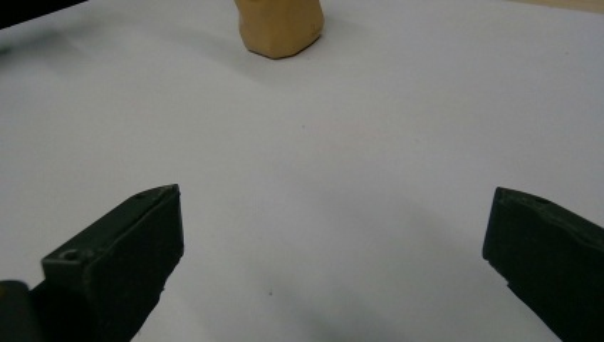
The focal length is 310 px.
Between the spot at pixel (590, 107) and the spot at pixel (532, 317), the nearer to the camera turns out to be the spot at pixel (532, 317).
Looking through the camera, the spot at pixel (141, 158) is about 230 millimetres away.
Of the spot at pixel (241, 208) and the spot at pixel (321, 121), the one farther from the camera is the spot at pixel (321, 121).
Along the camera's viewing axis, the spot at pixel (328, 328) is 137 millimetres out.
